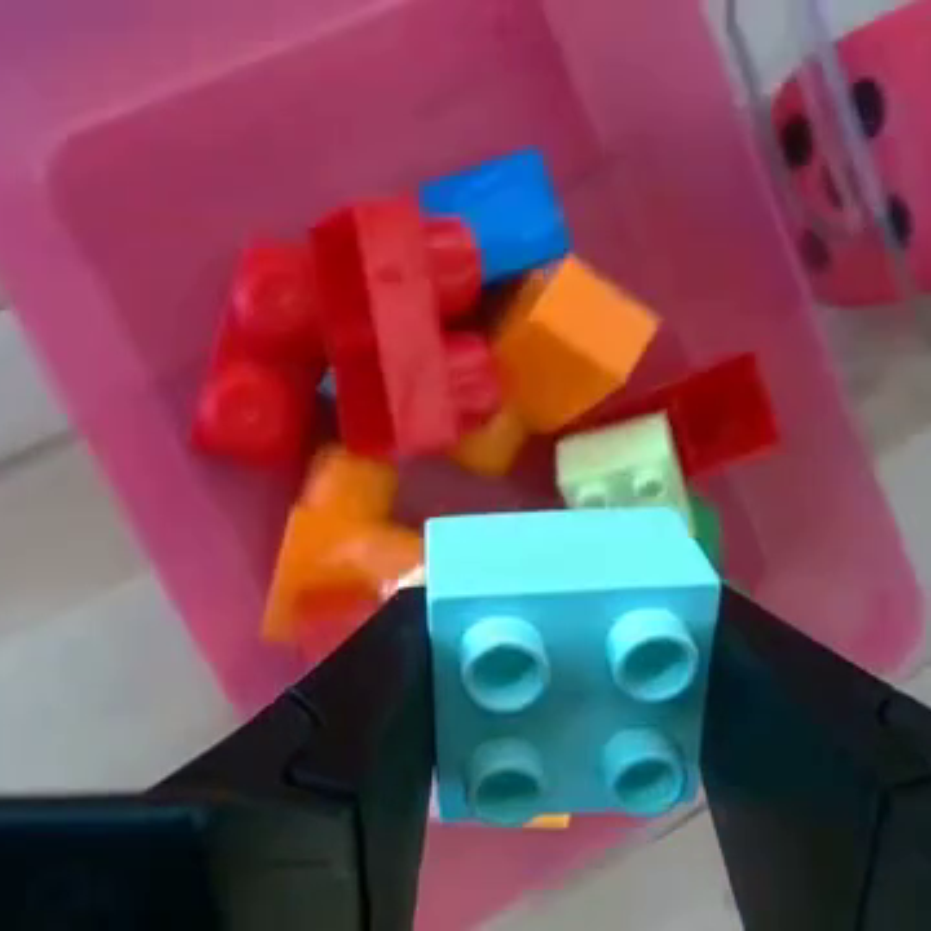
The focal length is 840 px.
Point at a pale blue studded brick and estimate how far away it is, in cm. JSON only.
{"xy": [570, 593], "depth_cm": 8.9}
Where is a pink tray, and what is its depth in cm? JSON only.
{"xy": [146, 130], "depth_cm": 25.0}
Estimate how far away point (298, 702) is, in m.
0.073
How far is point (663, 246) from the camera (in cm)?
29.0
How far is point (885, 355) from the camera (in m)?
0.316
